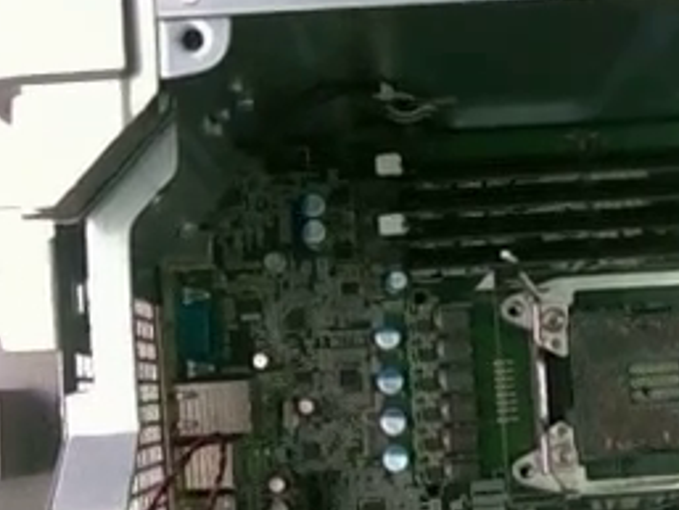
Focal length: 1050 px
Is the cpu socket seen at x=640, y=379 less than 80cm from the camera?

yep

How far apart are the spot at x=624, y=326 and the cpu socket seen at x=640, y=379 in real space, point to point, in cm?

1.9cm

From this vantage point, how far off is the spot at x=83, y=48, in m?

0.220m

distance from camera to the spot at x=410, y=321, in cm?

36.1cm

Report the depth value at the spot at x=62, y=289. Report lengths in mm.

231mm

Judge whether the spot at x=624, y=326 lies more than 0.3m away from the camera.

yep

